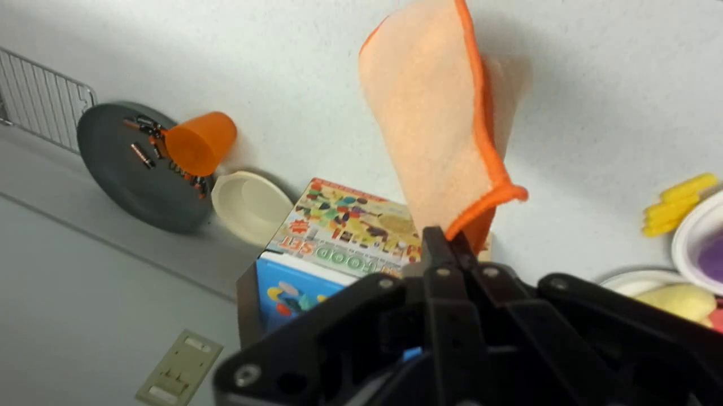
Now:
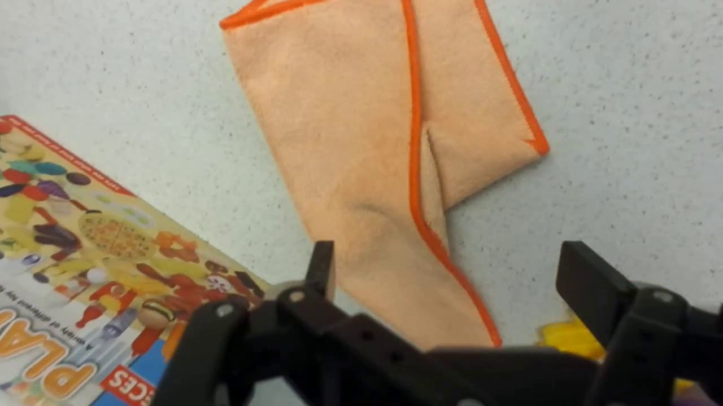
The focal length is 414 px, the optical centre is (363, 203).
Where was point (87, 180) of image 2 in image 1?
[365, 200]
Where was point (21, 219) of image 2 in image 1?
[359, 228]
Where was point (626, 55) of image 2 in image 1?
[653, 63]
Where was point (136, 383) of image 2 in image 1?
hidden
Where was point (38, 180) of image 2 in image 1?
[350, 208]
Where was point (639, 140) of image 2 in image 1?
[674, 100]
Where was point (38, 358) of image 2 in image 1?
hidden
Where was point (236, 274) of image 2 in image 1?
hidden
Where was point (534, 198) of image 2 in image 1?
[619, 144]
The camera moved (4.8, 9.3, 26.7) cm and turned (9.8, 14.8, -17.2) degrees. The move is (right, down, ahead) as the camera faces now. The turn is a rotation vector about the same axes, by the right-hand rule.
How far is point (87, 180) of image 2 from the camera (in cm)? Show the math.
Same point in image 1: (365, 200)
Lens distortion: small
Without the rotation = (365, 200) rotated by (-9.8, -14.8, 17.2) degrees = (246, 256)
Disparity in x = 246 - 87 = 159 px
Pixels from centre = 246 - 363 = -117 px
Depth = (focal length × move right - pixels from centre × move ahead) / disparity = (414 × 4.8 - (-117) × 26.7) / 159 = (1987.2 - (-3123.9)) / 159 = 5111.1 / 159 = 32.1 cm
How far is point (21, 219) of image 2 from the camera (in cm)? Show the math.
Same point in image 1: (359, 228)
Lens distortion: small
Without the rotation = (359, 228) rotated by (-9.8, -14.8, 17.2) degrees = (230, 283)
Disparity in x = 230 - 21 = 209 px
Pixels from centre = 230 - 363 = -133 px
Depth = (focal length × move right - pixels from centre × move ahead) / disparity = (414 × 4.8 - (-133) × 26.7) / 209 = (1987.2 - (-3551.1)) / 209 = 5538.3 / 209 = 26.5 cm
